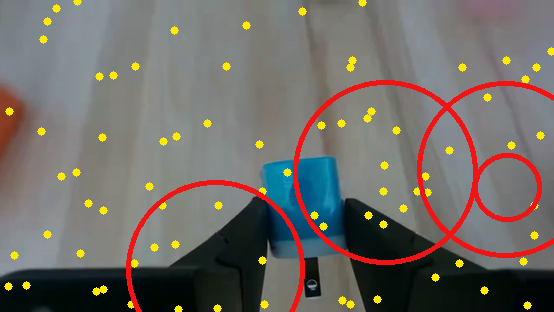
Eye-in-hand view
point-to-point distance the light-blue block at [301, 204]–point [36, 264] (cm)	20.6
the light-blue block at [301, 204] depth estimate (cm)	8.9
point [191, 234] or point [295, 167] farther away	point [191, 234]
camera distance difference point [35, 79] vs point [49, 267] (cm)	6.5
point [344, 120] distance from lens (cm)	18.4
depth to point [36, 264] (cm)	18.8
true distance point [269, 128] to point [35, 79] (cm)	22.7
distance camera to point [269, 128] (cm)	19.2
